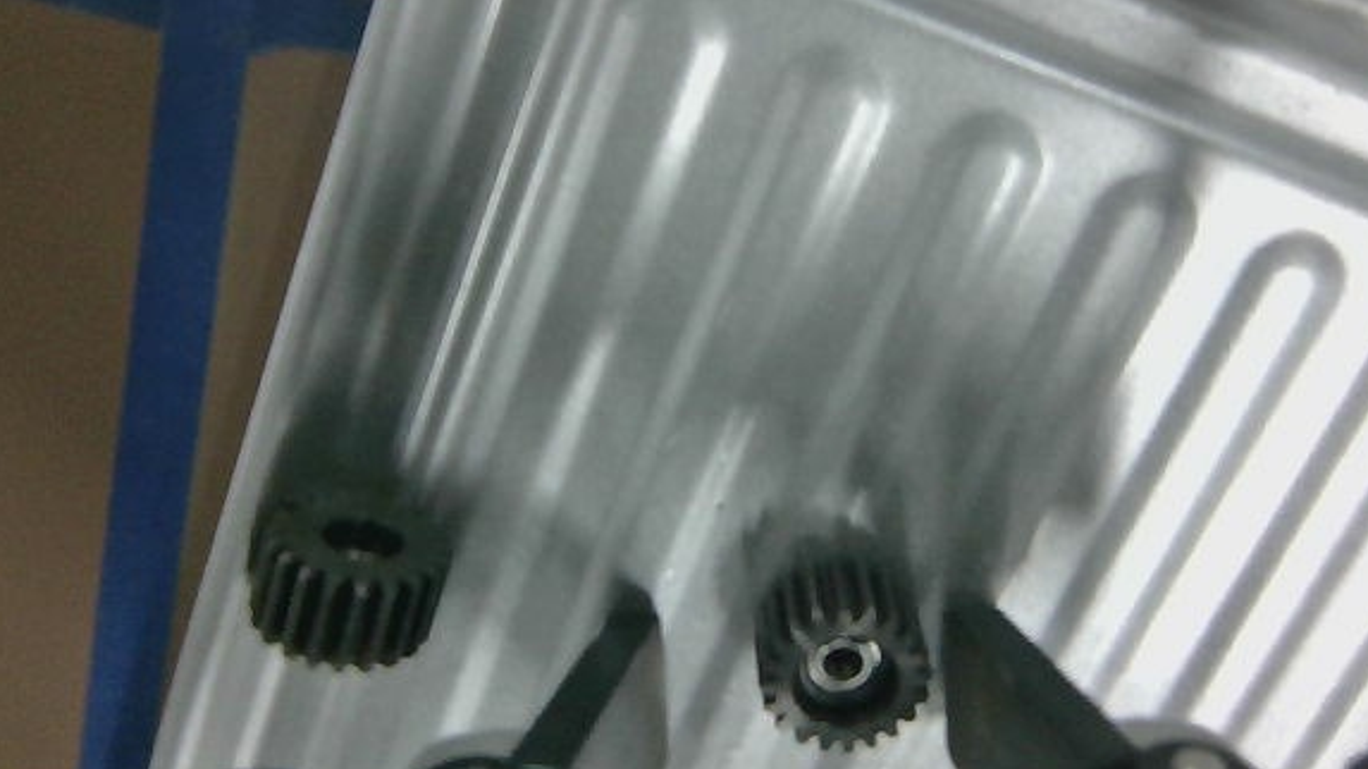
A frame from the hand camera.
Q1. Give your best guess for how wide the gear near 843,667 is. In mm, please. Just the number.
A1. 22

